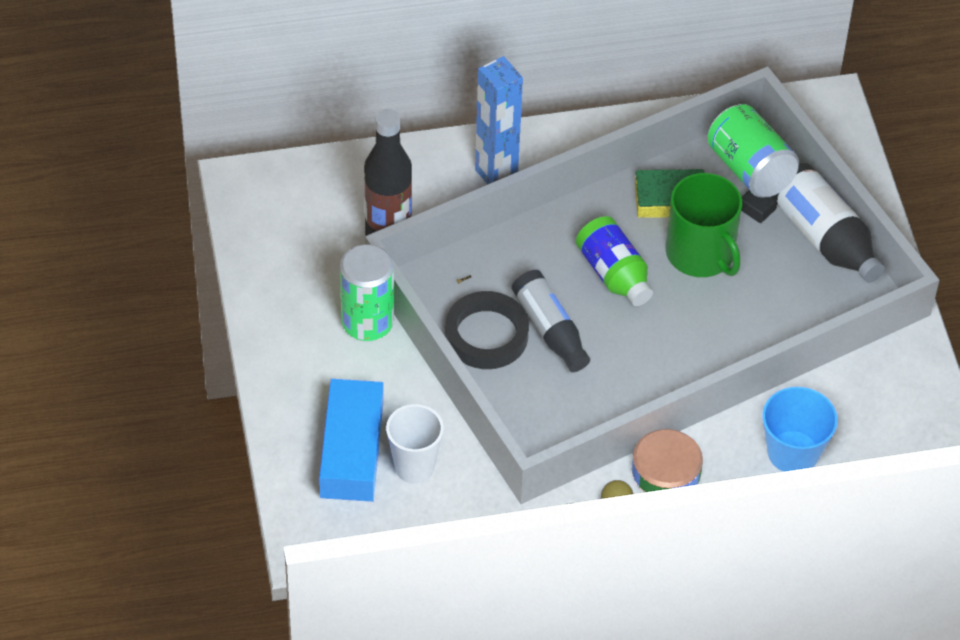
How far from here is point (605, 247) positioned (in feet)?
12.43

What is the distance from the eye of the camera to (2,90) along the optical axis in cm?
487.0

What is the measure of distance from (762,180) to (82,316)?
1.27m

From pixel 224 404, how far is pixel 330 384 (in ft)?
2.86

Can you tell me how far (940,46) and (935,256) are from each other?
44.2 cm

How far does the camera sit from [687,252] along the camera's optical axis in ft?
12.47

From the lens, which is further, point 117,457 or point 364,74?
point 117,457

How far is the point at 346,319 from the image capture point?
374.4 centimetres

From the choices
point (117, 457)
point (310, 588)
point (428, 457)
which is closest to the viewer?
point (310, 588)

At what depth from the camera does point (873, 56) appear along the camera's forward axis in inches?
195.07

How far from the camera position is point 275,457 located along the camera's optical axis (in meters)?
3.66

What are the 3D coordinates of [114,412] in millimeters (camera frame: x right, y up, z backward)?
(-549, -139, -4501)

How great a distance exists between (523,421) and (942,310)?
117.0cm

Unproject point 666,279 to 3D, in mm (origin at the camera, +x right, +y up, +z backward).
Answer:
(238, 52, -3830)

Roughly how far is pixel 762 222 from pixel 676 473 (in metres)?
0.43

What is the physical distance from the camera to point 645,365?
12.303 ft

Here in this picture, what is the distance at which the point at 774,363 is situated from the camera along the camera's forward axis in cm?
369.0

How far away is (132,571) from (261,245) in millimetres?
705

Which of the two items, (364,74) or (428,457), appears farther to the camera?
(364,74)

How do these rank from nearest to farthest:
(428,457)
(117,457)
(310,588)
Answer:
(310,588)
(428,457)
(117,457)

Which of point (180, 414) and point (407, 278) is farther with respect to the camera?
point (180, 414)

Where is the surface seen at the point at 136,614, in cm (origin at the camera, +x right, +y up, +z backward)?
(-49.2, -42.2, -429.6)

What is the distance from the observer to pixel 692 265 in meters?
3.82
